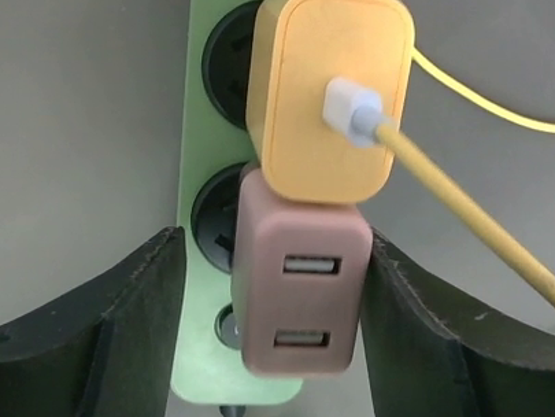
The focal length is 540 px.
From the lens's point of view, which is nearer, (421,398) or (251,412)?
(421,398)

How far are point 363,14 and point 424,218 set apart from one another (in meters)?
0.116

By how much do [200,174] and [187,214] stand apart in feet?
0.043

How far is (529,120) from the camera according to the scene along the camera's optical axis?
0.188 m

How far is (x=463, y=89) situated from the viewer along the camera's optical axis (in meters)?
0.181

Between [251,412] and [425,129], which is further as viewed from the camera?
[251,412]

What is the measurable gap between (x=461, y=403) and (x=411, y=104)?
0.132 m

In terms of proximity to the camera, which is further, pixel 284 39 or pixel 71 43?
pixel 71 43

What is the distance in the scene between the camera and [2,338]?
0.076 meters

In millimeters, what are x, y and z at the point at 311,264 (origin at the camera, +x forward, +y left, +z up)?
(115, -7, -12)

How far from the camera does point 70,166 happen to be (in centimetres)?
17.7

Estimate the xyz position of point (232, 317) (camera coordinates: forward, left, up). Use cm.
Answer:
(16.9, 1.4, -3.4)

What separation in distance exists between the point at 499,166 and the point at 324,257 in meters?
0.109

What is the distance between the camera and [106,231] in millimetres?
186

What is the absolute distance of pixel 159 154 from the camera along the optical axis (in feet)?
0.587

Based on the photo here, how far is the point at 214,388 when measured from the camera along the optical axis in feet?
0.586

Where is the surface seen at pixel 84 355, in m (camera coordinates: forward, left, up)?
(0.073, 0.026, -0.020)

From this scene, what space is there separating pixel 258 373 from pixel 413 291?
0.044 meters

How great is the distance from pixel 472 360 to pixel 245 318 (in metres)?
0.063

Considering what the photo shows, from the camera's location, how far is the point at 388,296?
106 millimetres

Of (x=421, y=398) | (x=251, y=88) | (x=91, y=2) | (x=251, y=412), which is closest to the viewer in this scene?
(x=421, y=398)

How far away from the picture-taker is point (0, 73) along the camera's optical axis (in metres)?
0.164

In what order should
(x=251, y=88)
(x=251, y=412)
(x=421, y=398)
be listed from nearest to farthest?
(x=421, y=398) → (x=251, y=88) → (x=251, y=412)
